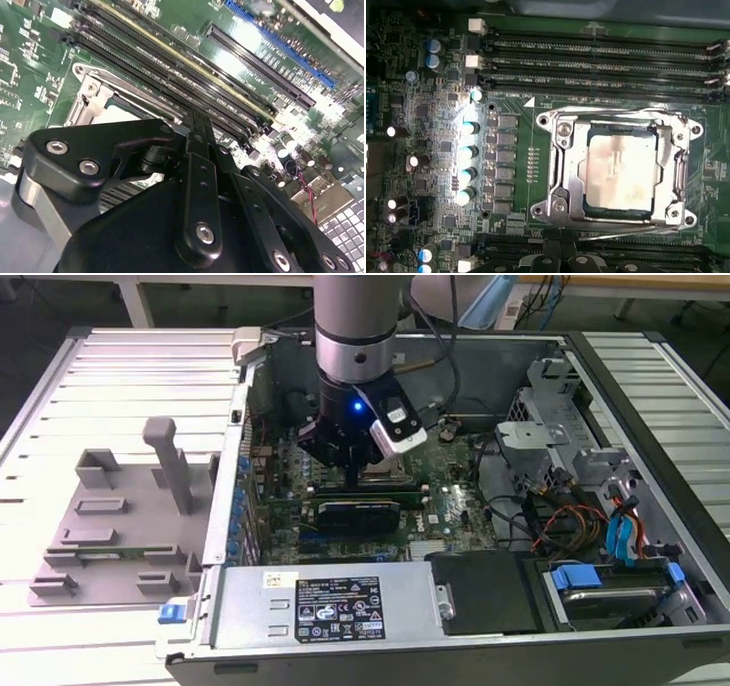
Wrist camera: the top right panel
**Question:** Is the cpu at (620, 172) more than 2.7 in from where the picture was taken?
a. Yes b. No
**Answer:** a

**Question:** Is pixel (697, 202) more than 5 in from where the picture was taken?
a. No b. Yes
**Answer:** b

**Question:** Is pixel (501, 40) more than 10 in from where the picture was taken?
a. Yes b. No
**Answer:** b

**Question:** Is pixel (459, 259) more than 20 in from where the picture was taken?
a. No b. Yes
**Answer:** a

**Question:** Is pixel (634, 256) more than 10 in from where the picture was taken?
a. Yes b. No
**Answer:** b

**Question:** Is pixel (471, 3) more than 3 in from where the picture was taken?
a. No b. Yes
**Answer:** b

